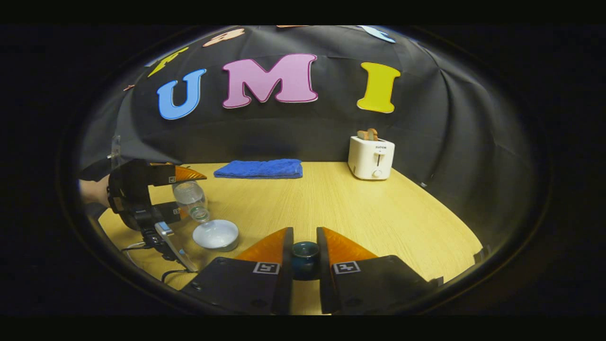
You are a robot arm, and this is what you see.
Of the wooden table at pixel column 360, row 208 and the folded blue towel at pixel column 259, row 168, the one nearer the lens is the wooden table.
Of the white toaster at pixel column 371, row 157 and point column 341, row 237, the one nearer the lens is point column 341, row 237.
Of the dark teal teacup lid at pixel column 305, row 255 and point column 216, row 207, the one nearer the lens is the dark teal teacup lid at pixel column 305, row 255.
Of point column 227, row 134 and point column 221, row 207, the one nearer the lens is point column 221, row 207.
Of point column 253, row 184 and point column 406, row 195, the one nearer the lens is point column 406, row 195.
